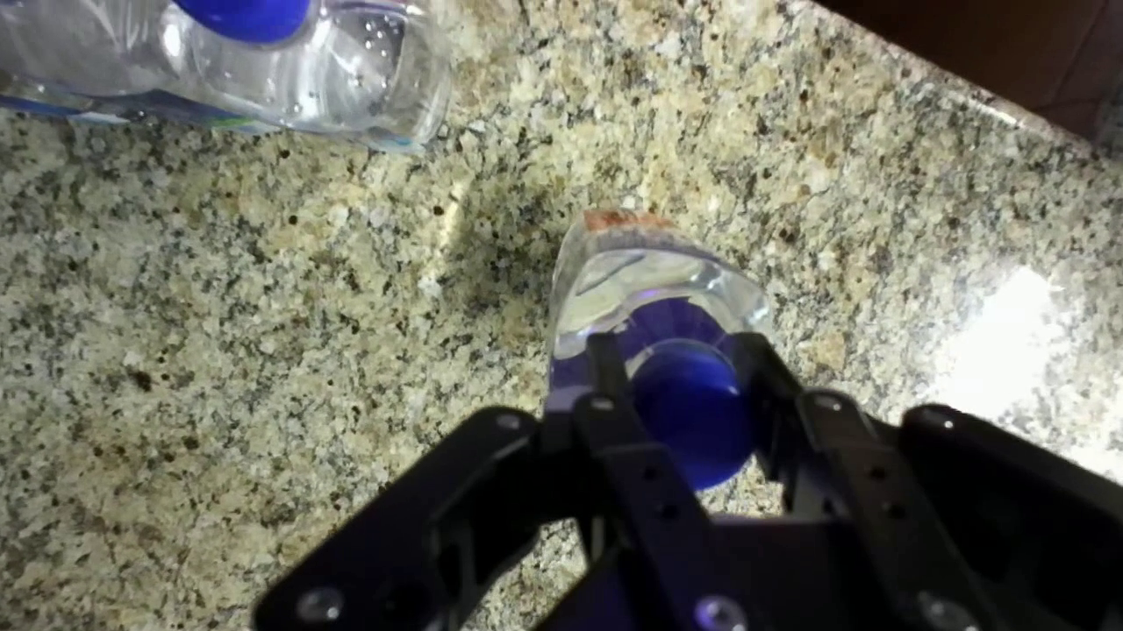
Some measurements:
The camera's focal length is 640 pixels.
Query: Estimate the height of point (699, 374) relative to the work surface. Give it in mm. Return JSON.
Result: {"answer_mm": 199}
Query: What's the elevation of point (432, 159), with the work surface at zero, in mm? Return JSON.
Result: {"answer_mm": 0}
